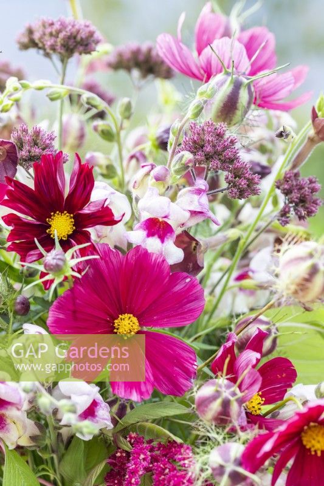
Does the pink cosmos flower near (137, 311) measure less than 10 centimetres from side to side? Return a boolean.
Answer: True
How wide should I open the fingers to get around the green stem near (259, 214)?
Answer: 0.3 centimetres.
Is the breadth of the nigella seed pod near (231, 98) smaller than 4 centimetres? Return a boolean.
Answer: True
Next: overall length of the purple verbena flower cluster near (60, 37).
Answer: 4.6 centimetres.
